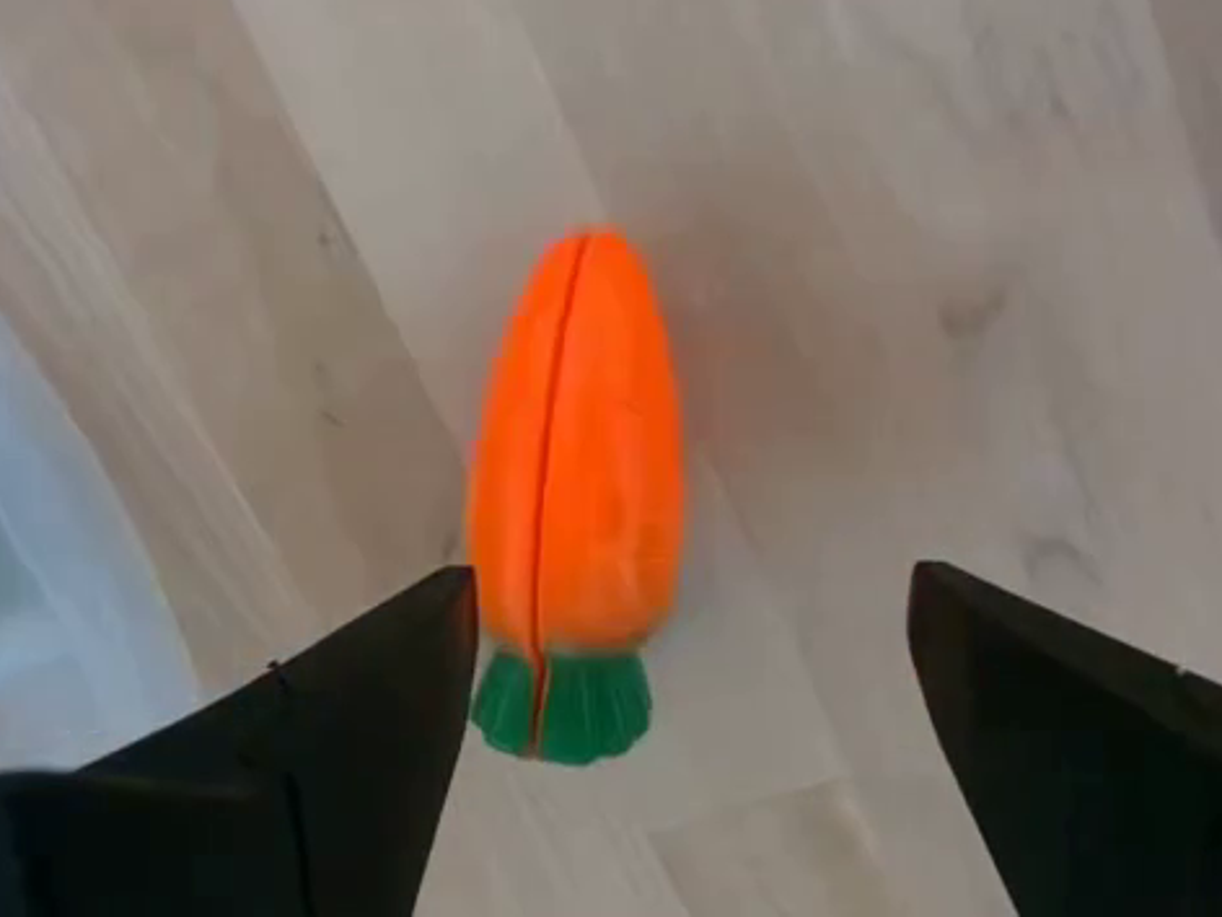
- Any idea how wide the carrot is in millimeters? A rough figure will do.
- around 34 mm
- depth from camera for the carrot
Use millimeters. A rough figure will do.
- around 130 mm
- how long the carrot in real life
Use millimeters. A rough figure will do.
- around 88 mm
